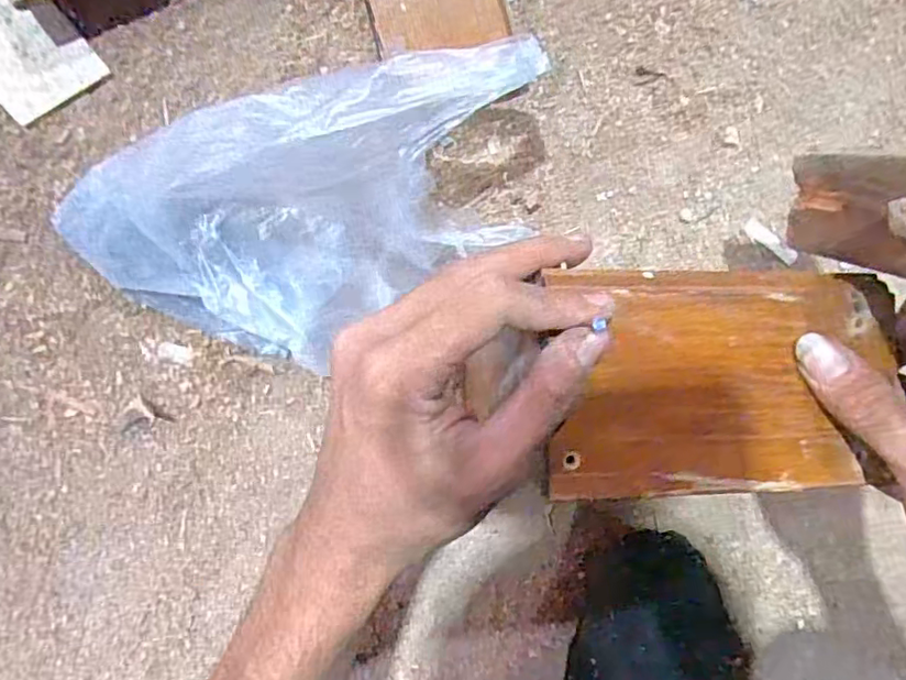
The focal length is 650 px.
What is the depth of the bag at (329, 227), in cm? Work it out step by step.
Edges: (55, 209), (547, 69)
Real span ~ 26.4 cm
Span in the image = sqrt((547 - 55)**2 + (209 - 69)**2) = 512 px
Depth = focal length * real span / span in the image = 650 * 26.4 / 512 = 33.5 cm
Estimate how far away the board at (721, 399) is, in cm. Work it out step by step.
Edges: (549, 474), (890, 474)
Real span ~ 13.3 cm
Span in the image = 890 - 549 = 341 px
Depth = focal length * real span / span in the image = 650 * 13.3 / 341 = 25.4 cm
